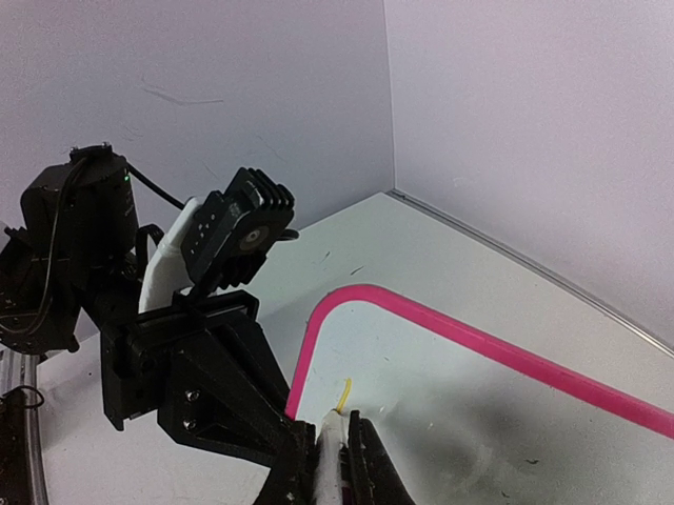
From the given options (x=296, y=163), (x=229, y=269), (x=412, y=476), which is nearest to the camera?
(x=412, y=476)

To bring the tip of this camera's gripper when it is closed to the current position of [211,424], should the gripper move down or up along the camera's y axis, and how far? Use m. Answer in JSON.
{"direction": "down", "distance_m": 0.036}

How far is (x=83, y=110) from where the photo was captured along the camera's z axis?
371 millimetres

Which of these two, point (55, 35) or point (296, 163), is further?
point (296, 163)

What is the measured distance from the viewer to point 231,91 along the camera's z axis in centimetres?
47.9

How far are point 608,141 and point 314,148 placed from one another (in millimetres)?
455

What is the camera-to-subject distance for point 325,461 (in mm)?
77

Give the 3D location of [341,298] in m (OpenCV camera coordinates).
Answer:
(0.005, 0.016, 0.132)

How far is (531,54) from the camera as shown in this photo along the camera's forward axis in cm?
37.9

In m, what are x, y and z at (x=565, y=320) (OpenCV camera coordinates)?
(0.309, 0.088, 0.402)

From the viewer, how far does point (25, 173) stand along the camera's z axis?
354mm

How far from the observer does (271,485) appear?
0.06 m

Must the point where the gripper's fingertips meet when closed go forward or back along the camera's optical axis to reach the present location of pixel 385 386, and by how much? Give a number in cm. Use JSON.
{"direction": "forward", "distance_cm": 2.9}

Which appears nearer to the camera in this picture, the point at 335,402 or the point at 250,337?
the point at 335,402

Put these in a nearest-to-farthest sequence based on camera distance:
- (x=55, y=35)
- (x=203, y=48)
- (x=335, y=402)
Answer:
(x=335, y=402)
(x=55, y=35)
(x=203, y=48)

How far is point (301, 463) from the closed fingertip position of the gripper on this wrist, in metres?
0.02

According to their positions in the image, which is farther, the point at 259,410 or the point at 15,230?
the point at 15,230

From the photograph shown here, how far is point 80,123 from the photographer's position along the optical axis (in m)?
0.38

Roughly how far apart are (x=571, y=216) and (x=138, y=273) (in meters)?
0.52

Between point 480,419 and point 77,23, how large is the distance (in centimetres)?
53.9

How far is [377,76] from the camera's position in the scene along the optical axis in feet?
2.00

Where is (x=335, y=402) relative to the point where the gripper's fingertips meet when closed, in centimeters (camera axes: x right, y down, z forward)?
(0.0, 0.8, 4.1)

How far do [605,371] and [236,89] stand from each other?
61.7cm

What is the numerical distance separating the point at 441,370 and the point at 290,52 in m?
0.53

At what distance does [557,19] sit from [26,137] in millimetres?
686

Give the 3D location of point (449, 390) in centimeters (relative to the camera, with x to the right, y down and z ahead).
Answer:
(3.9, 4.5, 10.9)

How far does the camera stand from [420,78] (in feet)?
1.86
